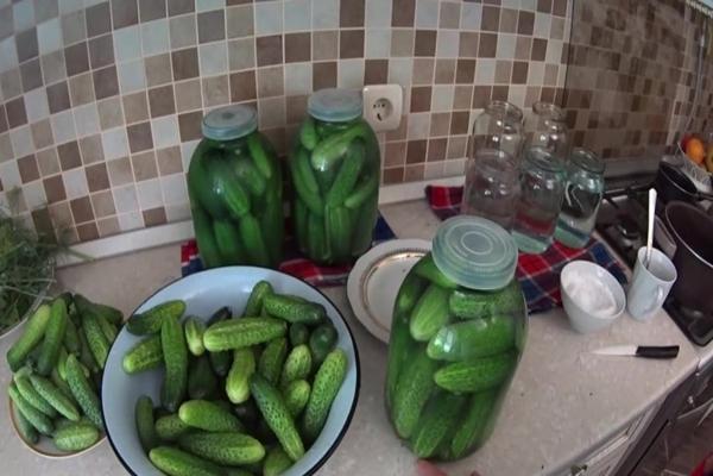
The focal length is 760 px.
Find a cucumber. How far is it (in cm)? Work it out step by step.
Pixel: (174, 364)
Edges: (172, 319), (174, 411)
Span in pixels = √((174 − 172)² + (411 − 319)²) = 92 px
Actual span ≈ 10.2 cm
Depth = focal length × actual span ÷ span in pixels = 760 × 10.2 ÷ 92 = 84.3 cm
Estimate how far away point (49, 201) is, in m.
1.018
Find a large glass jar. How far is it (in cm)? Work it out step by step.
Pixel: (456, 339)
Edges: (433, 456), (480, 218)
Span in pixels = √((480 − 433)² + (456 − 218)²) = 243 px
Actual span ≈ 24.7 cm
Depth = focal length × actual span ÷ span in pixels = 760 × 24.7 ÷ 243 = 77.3 cm
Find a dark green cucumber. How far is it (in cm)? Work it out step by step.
Pixel: (323, 393)
Edges: (307, 439), (340, 349)
Span in pixels = √((340 − 307)² + (439 − 349)²) = 96 px
Actual span ≈ 10.5 cm
Depth = focal length × actual span ÷ span in pixels = 760 × 10.5 ÷ 96 = 83.1 cm
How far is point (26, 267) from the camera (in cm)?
97.5
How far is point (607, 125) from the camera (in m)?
1.300
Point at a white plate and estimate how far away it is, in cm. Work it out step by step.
Pixel: (382, 282)
Edges: (361, 323), (403, 239)
Span in pixels = √((403 − 361)² + (323 − 239)²) = 94 px
Actual span ≈ 12.8 cm
Depth = focal length × actual span ÷ span in pixels = 760 × 12.8 ÷ 94 = 103.5 cm
